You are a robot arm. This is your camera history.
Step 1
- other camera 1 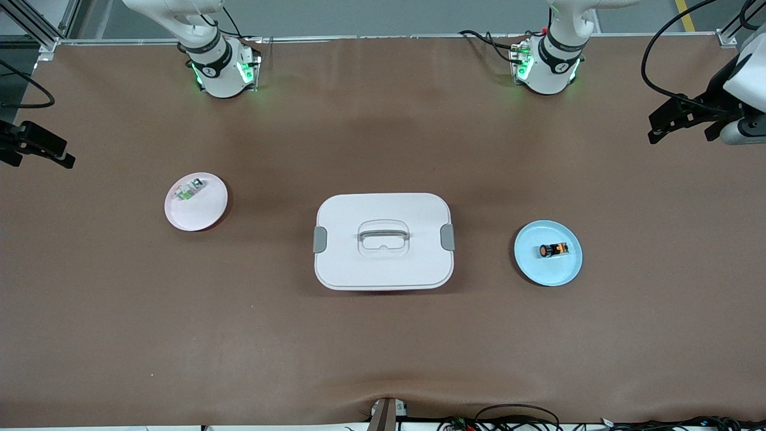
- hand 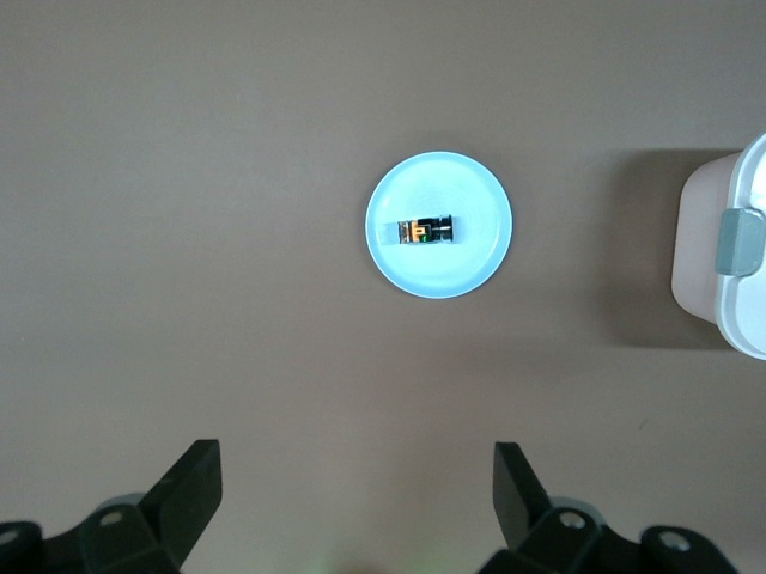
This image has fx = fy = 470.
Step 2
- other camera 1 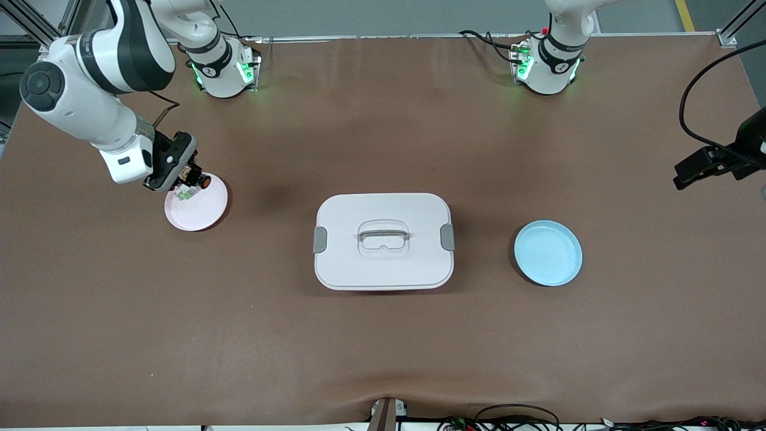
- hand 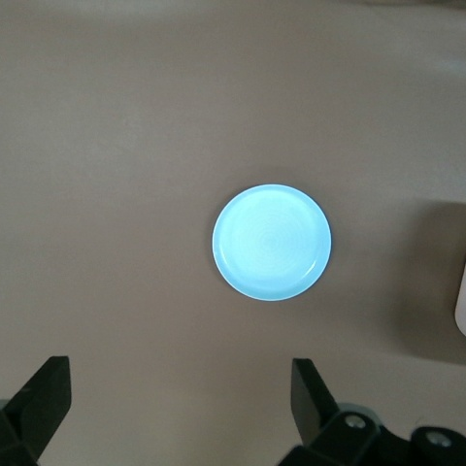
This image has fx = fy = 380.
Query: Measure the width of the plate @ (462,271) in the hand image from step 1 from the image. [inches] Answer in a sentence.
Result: Edge to edge, the plate @ (462,271) in the hand image from step 1 spans 7.4 inches.
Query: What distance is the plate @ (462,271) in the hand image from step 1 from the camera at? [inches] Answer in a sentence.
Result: The estimated depth of the plate @ (462,271) in the hand image from step 1 from the camera is 24.1 inches.
